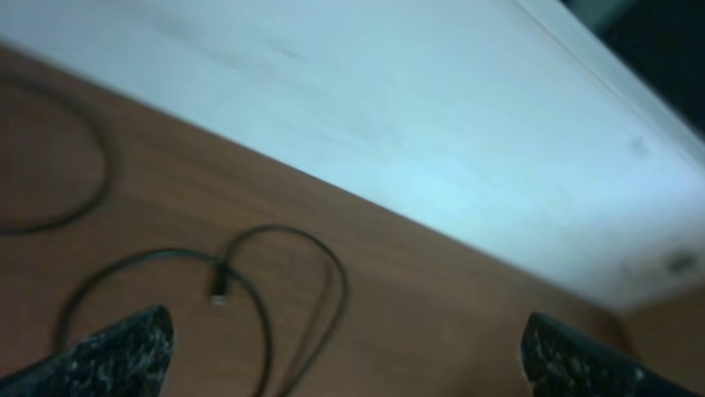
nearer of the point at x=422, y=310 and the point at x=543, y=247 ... point at x=422, y=310
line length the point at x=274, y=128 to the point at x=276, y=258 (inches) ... 7.4
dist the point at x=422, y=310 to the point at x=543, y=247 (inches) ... 14.6
